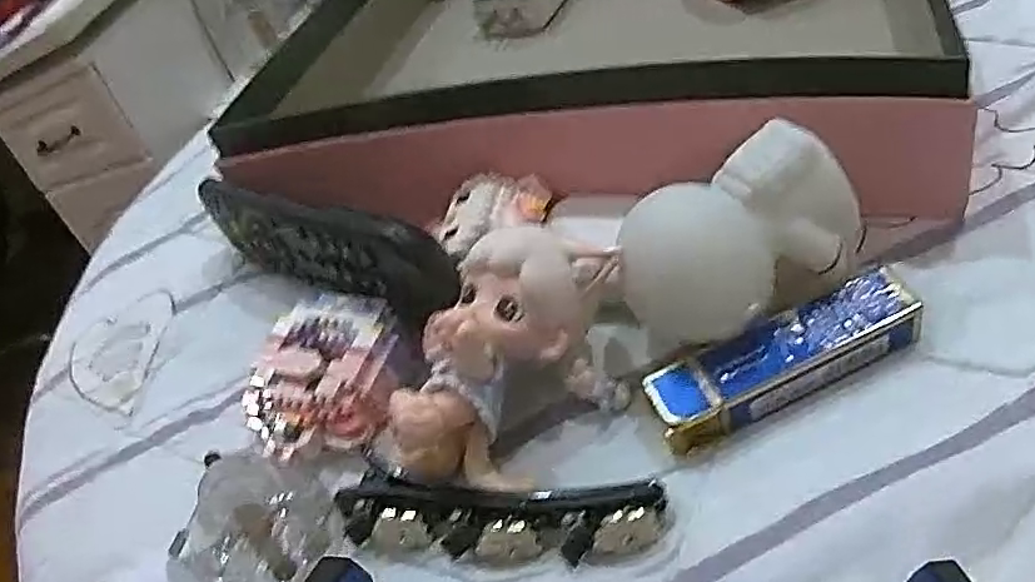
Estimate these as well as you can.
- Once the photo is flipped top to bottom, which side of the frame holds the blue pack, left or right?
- right
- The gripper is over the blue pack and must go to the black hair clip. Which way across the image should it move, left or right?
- left
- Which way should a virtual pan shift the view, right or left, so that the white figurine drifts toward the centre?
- right
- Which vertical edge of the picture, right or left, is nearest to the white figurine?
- right
